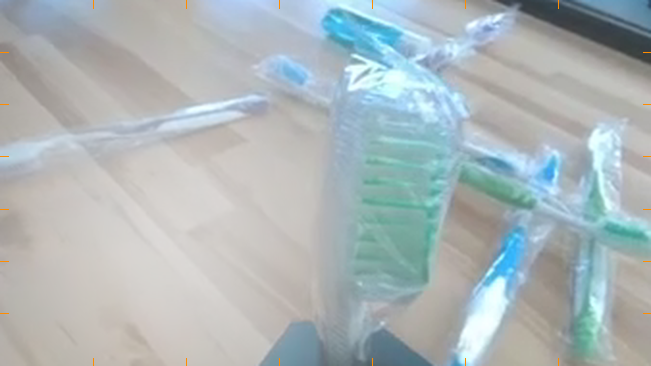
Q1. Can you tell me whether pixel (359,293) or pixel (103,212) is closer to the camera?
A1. Pixel (359,293).

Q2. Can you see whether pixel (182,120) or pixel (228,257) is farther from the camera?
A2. Pixel (182,120).

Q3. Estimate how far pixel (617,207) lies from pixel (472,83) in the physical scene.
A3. Around 0.16 metres.

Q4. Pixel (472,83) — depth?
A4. Around 0.48 metres.

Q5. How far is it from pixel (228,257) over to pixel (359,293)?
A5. Around 0.24 metres.

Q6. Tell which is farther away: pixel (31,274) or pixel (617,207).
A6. Pixel (617,207).

